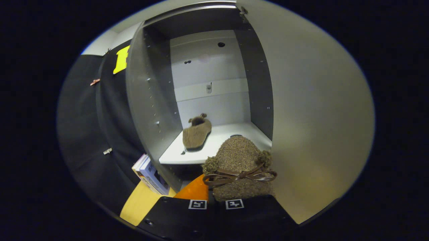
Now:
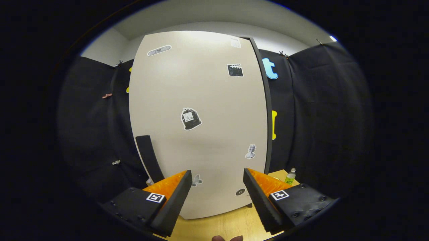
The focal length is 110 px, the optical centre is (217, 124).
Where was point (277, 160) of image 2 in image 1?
hidden
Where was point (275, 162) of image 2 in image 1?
hidden
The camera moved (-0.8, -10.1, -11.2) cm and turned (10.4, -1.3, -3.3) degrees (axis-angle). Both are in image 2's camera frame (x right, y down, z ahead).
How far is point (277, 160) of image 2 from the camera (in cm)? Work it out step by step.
Same point in image 1: hidden, so can't triangulate
Estimated depth ≈ 101.1 cm
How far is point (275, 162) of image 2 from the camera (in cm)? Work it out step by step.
Same point in image 1: hidden, so can't triangulate
Estimated depth ≈ 101.4 cm
